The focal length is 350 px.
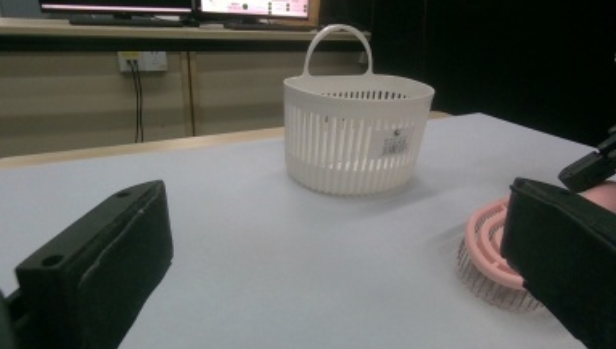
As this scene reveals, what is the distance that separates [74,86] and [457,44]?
1.34m

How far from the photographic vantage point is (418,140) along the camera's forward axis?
36.3cm

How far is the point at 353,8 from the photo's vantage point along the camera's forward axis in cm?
176.0

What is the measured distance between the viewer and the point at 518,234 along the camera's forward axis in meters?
0.08

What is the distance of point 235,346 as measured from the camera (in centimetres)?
19.4

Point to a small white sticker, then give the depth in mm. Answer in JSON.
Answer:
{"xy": [394, 143], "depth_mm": 335}

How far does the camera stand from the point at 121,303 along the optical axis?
0.220 feet

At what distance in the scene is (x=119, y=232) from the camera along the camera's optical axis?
0.220 ft

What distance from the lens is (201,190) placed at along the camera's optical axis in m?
0.35

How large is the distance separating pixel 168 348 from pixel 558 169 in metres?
0.49

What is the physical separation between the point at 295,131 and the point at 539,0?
868mm

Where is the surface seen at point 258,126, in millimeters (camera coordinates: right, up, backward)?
(-241, 233, -1682)

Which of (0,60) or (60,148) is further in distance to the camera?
(60,148)

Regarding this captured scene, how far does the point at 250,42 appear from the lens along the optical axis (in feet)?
4.91

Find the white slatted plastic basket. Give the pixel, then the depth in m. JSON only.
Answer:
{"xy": [357, 134], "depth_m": 0.322}

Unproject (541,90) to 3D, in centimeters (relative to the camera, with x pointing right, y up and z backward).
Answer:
(59.3, 21.3, -89.1)

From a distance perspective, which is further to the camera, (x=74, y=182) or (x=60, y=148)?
(x=60, y=148)

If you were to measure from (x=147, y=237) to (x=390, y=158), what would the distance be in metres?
0.29

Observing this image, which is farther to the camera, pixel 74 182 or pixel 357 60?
pixel 357 60
